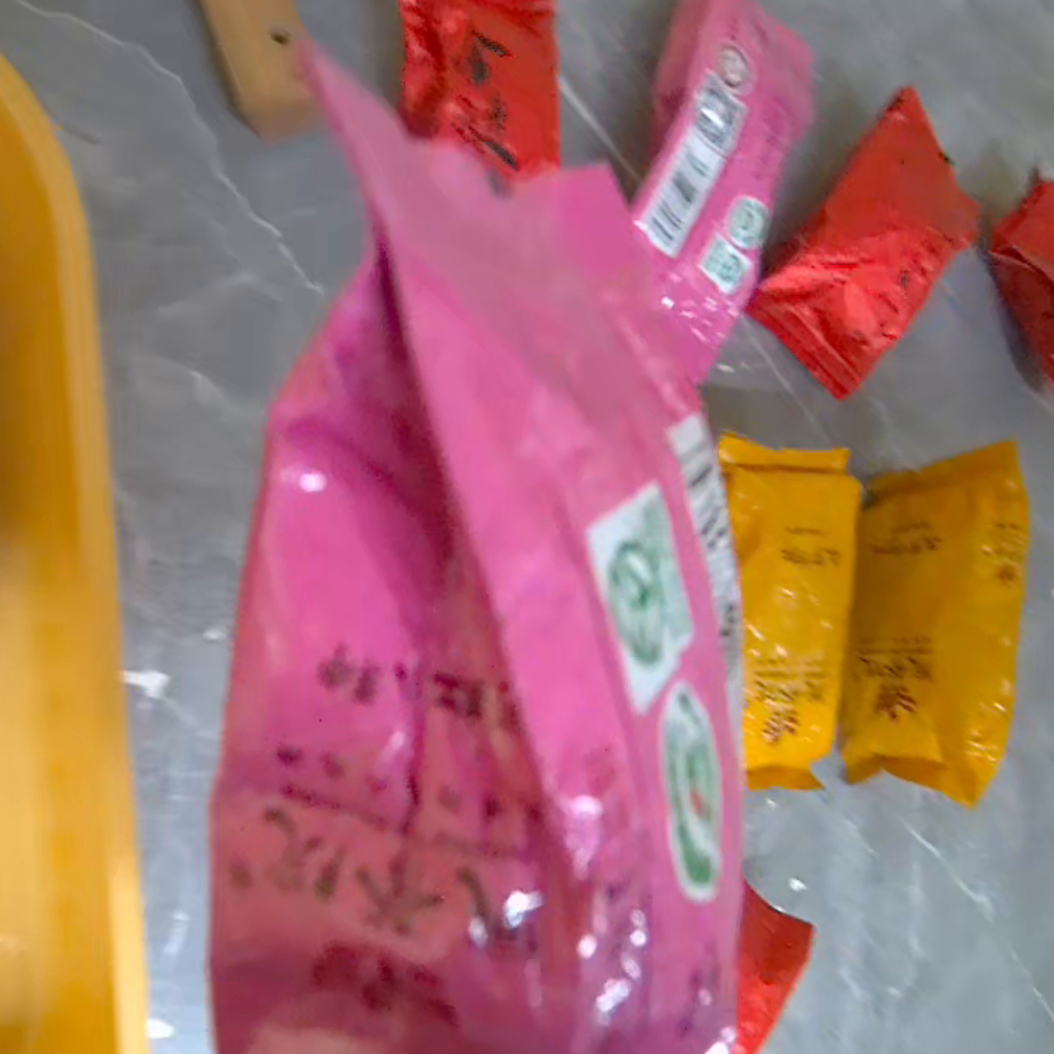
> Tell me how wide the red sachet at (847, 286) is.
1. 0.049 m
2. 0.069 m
1
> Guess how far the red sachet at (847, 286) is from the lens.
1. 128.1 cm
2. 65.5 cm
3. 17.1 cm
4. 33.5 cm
4
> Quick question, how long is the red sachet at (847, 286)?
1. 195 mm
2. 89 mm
2
